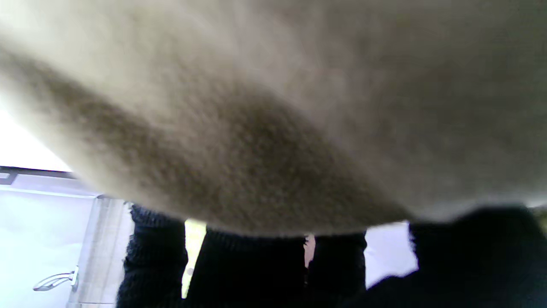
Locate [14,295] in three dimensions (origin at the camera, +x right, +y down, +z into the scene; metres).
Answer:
(-0.433, 0.237, 0.387)

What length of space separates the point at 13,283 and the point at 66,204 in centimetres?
14.8

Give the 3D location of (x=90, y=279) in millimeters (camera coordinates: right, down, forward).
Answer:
(-329, 228, 431)

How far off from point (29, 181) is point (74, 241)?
0.486 ft

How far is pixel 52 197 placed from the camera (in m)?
0.448

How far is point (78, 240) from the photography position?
44.4 centimetres

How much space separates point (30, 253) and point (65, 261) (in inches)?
2.28

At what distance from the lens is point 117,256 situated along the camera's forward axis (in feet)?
1.506

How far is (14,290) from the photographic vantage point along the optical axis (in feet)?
1.278

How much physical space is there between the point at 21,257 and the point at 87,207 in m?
0.128

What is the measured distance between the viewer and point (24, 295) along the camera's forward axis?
392mm

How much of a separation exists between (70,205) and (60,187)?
0.041 meters

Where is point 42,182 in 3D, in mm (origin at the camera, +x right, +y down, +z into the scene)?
(-438, 49, 450)

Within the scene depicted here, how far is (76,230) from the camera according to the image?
44.7 centimetres

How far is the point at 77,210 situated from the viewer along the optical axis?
1.492 ft

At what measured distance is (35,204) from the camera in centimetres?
43.9

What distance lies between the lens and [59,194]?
452 mm
